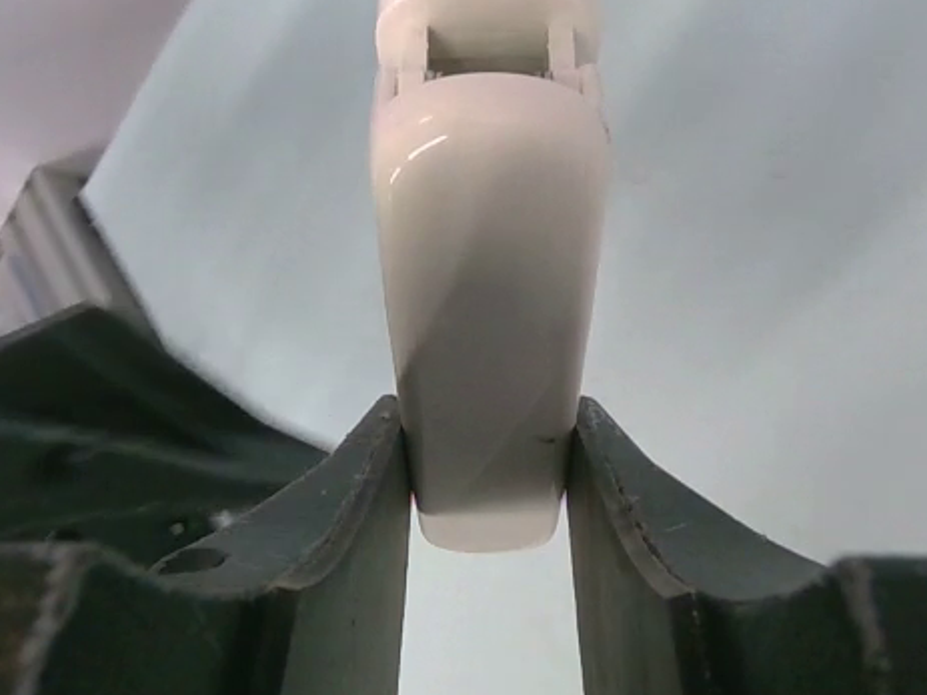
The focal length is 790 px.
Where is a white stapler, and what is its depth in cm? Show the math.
Location: (489, 223)
Edge pixels: (379, 243), (599, 243)
Size in pixels = 599 - 379 = 220 px
Actual size ≈ 2.8 cm
Depth = focal length * actual size / size in pixels = 790 * 2.8 / 220 = 10.1 cm
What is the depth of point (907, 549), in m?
0.24
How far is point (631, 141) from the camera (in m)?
0.31
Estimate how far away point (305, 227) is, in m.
0.40
